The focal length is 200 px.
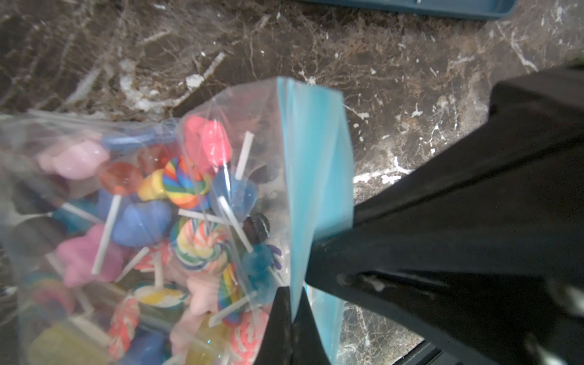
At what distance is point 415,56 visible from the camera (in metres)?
0.175

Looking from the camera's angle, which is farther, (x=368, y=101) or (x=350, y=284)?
(x=368, y=101)

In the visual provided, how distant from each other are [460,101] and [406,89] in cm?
7.2

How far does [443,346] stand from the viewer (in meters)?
0.061

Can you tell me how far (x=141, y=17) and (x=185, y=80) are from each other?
3.4 centimetres

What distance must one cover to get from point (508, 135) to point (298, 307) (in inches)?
3.19

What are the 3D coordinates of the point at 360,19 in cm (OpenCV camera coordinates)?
(5.4, -11.6, 15.4)

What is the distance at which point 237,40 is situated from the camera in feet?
0.404

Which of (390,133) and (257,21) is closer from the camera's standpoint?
(257,21)

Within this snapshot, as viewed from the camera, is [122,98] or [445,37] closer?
[122,98]

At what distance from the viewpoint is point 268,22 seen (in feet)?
0.426

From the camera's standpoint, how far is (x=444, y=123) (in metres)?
0.189

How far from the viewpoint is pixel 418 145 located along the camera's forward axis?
0.583 feet

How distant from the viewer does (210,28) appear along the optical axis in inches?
4.63

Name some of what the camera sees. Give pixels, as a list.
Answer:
- clear ziploc bag (253,104)
- blue zip strip (315,158)

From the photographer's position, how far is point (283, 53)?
0.133 m

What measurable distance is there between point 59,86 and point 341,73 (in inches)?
6.25

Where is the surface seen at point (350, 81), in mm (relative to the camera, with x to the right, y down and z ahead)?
(46, -71, 152)
